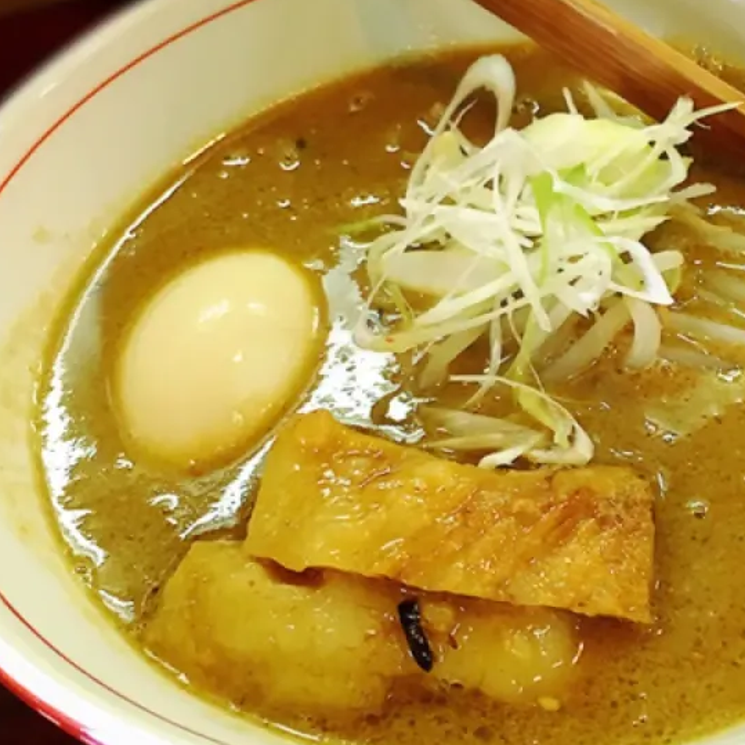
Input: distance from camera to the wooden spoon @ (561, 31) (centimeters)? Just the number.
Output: 36.8
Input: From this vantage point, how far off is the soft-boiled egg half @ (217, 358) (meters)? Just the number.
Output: 0.353
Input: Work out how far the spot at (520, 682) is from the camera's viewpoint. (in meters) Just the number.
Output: 0.309
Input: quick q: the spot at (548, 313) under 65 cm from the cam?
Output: Yes.
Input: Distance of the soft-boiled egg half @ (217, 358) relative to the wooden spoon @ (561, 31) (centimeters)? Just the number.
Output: 8.5
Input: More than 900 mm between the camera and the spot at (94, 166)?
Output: No.
